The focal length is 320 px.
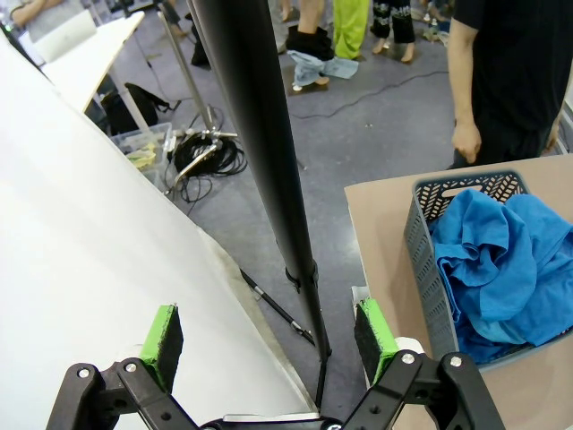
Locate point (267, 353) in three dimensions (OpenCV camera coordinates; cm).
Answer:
(-5.2, 51.2, 118.8)

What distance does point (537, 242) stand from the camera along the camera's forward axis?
36.6cm

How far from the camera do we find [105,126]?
1957 millimetres

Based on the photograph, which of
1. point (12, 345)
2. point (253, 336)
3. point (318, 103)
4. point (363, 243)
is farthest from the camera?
point (318, 103)

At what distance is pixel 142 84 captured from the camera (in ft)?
8.147

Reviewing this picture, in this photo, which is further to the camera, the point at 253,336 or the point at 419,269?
the point at 253,336

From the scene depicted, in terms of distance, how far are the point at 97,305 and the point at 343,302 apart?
1165 millimetres

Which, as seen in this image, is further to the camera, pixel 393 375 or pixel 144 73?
pixel 144 73

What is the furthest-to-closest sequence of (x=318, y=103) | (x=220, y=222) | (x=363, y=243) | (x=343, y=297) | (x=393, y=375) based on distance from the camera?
(x=318, y=103)
(x=220, y=222)
(x=343, y=297)
(x=363, y=243)
(x=393, y=375)

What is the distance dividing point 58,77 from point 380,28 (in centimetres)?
226.0

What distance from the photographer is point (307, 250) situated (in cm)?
25.9

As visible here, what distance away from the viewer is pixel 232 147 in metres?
1.882

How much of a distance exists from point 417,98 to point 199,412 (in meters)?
2.145

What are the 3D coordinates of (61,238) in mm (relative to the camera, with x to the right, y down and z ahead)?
(-323, 26, 403)

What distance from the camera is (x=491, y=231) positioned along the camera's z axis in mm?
374

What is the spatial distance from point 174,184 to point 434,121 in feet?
5.362

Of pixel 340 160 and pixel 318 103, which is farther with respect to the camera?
pixel 318 103

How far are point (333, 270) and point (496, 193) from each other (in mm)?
1015

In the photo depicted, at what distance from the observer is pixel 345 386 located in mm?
1225

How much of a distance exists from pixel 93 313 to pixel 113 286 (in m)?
0.103

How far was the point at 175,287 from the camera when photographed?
759 millimetres

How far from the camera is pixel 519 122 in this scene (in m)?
0.694

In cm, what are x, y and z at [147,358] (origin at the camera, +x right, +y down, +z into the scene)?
(-4.4, 4.5, 9.5)
